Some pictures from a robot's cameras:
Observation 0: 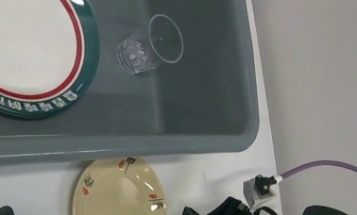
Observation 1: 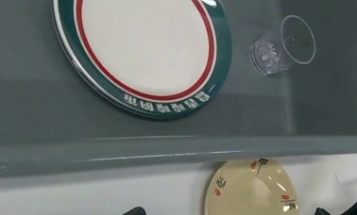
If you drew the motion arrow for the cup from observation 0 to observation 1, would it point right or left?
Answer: right
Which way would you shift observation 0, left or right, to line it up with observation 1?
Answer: right
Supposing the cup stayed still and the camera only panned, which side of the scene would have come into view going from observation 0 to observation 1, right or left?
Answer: left
